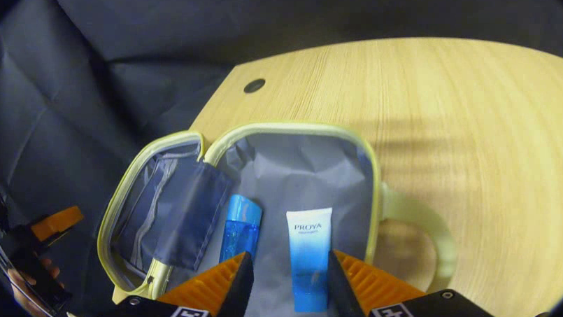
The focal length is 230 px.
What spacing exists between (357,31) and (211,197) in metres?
0.444

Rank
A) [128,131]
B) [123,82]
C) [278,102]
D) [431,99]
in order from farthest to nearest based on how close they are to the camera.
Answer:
[128,131]
[123,82]
[278,102]
[431,99]

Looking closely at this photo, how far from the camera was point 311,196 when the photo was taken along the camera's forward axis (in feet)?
0.848

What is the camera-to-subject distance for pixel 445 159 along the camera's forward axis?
0.214 metres

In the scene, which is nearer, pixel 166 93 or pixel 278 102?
pixel 278 102

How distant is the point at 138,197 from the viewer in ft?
1.259

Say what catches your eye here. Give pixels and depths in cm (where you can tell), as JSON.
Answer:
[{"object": "wooden table", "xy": [464, 110], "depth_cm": 23.1}, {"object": "small pale-yellow suitcase", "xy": [373, 194]}, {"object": "blue bottle", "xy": [240, 228], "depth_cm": 22.5}, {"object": "white-to-blue tube", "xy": [309, 257]}]

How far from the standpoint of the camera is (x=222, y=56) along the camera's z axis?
0.525 m

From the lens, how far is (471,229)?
0.157 m

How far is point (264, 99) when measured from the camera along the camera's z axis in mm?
437

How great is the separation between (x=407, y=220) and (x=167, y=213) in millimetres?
330

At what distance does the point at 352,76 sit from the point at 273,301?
1.325 ft

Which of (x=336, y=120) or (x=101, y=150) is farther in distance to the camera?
(x=101, y=150)

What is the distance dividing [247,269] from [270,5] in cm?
48.6

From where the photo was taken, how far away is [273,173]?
0.297m

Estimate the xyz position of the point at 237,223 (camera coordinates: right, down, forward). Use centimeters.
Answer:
(-4.7, 7.8, 22.6)

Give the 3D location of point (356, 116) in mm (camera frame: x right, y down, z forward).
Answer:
(109, -70, 312)

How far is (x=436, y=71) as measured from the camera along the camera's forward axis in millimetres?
288
